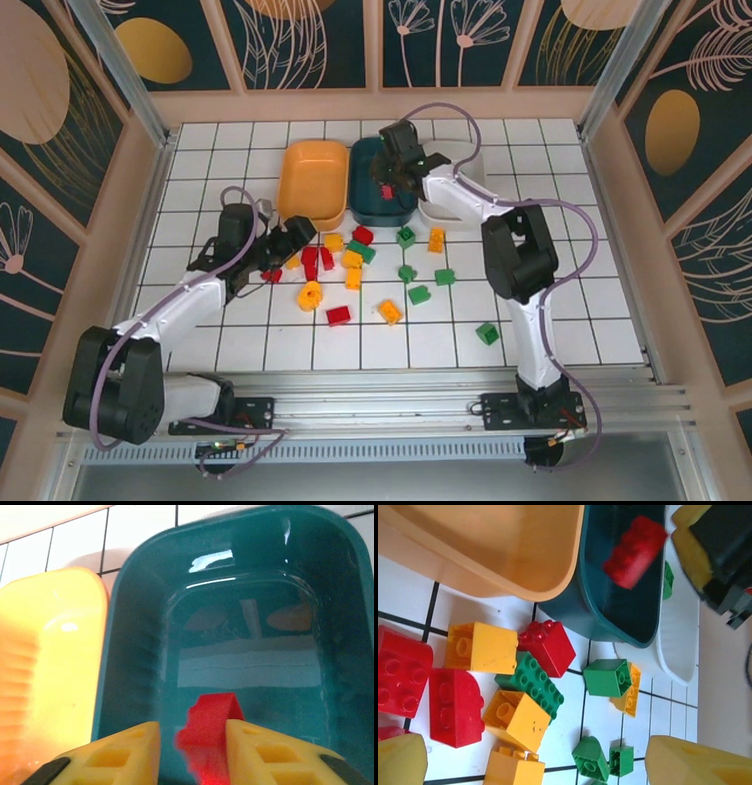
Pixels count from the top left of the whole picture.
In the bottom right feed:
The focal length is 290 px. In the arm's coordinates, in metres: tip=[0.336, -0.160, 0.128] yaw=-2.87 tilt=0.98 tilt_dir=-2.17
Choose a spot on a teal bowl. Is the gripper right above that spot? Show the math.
Teal bowl: at (621, 612)
Where the gripper would land: (399, 716)
Offset right in the image ≈ 0.261 m
Offset up in the image ≈ 0.098 m
Image right, in the arm's axes = (cos(yaw), sin(yaw)) = (cos(-2.87), sin(-2.87)) = (-0.963, -0.268)
Image up, in the arm's axes = (-sin(yaw), cos(yaw)) = (0.268, -0.963)
Move = offset right · image right + offset up · image up = 0.261 · (-0.963, -0.268) + 0.098 · (0.268, -0.963) = (-0.225, -0.164) m
New position = tip + move = (0.336, -0.160) + (-0.225, -0.164) = (0.111, -0.324) m
Distance to move = √((-0.225)² + (-0.164)²) = 0.278 m
Lined up (within 0.02 m)? 0.278 ≥ 0.02, so no
